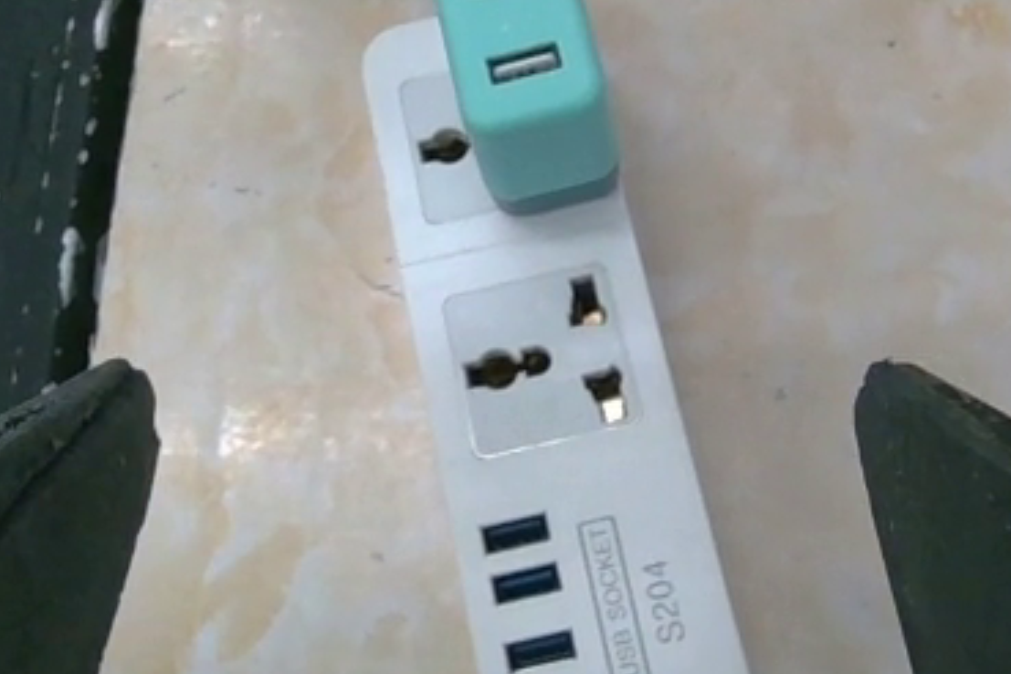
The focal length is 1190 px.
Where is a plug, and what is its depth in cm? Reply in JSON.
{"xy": [513, 20], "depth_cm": 20.7}
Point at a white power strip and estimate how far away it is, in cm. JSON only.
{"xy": [595, 595], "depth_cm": 22.0}
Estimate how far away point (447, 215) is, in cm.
24.5
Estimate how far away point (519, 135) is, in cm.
20.6
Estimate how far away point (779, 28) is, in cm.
28.8
